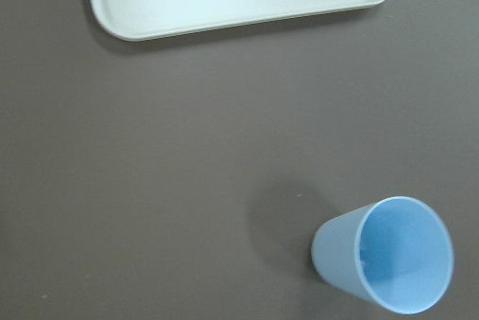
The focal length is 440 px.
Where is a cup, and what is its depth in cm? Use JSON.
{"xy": [384, 252], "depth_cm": 36.9}
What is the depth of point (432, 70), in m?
0.446
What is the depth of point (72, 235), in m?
0.333
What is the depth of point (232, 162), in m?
0.375
